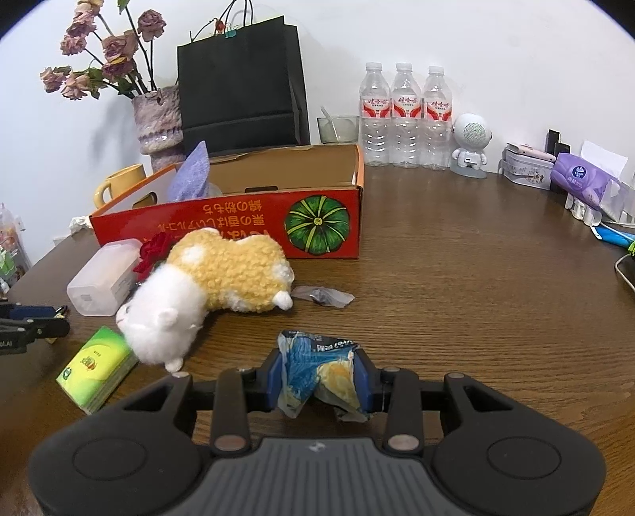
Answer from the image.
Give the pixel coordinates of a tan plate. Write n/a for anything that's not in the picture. n/a
Quick one: depth of the light crinkly wrapper at (320, 373)? In cm, please. No need to be exact. Write n/a for anything that's not in the picture. 12
How far away does the surface at (431, 53) sit from the point where this was shot? In cm, please. No need to be exact. 44
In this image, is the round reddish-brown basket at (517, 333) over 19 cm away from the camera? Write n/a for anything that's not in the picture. n/a
